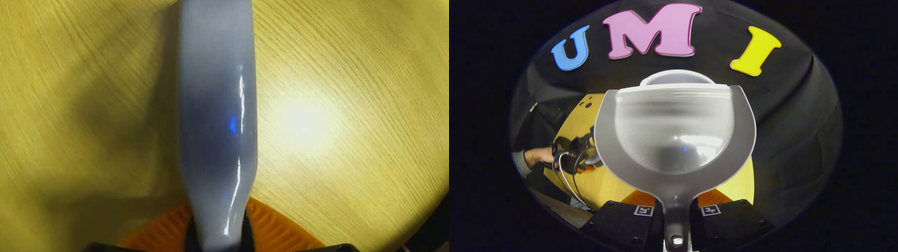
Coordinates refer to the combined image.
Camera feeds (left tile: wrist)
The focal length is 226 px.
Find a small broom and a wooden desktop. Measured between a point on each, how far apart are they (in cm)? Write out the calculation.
Small broom: at (216, 106), depth ≈ 9.6 cm
Wooden desktop: at (51, 49), depth ≈ 14.6 cm
Difference across the image ≈ 14.8 cm
Depth difference = 14.6 - 9.6 = 5.0 cm
Distance = √(difference across the image² + depth difference²) = √(14.8² + 5.0²) = 15.6 cm
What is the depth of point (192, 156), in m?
0.095
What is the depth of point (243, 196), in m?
0.097
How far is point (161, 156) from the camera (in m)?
0.150
